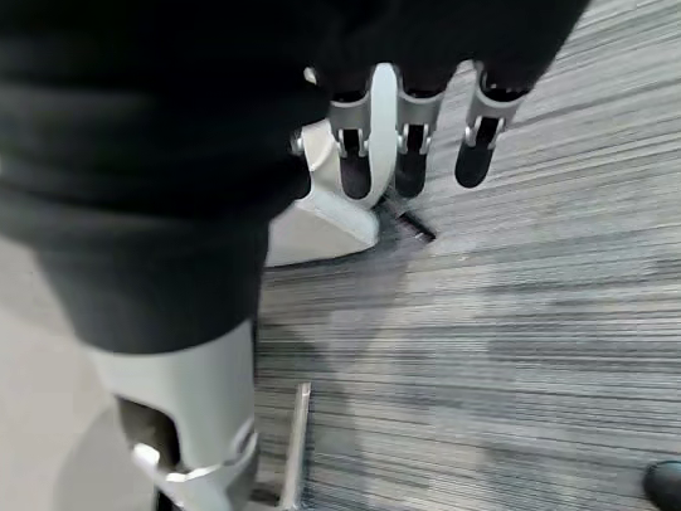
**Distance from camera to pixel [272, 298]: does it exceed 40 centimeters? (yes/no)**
yes

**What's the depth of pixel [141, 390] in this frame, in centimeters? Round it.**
Looks like 7 centimeters.

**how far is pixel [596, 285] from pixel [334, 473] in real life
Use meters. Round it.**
They're about 0.52 meters apart.

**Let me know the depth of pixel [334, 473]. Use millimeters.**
Looks like 688 millimeters.

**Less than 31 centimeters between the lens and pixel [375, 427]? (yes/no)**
no

